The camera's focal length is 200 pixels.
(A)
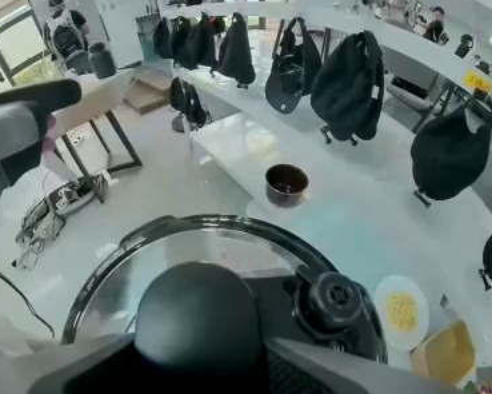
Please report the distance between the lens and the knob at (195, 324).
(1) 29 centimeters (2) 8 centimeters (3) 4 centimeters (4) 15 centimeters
2
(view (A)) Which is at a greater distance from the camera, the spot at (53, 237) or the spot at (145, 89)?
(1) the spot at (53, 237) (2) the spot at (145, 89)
2
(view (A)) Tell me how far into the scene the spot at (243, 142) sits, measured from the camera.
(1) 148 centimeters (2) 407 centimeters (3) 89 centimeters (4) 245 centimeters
1
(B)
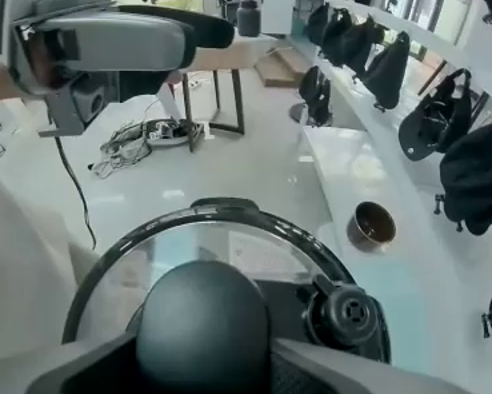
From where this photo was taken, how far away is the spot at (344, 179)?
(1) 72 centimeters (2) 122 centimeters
2
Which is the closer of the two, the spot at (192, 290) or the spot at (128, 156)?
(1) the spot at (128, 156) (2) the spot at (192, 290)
2
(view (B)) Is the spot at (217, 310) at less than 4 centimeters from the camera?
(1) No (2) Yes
1
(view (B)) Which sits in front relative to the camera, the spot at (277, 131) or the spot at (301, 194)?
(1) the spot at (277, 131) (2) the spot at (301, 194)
2
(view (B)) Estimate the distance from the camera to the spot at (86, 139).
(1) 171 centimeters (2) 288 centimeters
1
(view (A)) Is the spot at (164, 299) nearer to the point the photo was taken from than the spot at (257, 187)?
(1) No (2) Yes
2
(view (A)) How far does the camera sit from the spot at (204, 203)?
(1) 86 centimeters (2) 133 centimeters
2
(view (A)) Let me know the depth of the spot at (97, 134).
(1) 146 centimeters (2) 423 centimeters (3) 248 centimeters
1
